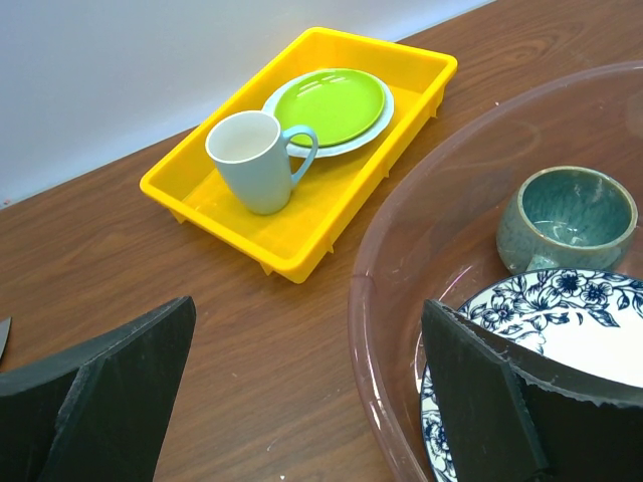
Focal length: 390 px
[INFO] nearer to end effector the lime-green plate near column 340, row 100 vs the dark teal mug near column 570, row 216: the dark teal mug
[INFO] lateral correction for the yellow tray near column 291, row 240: 1.3 inches to the left
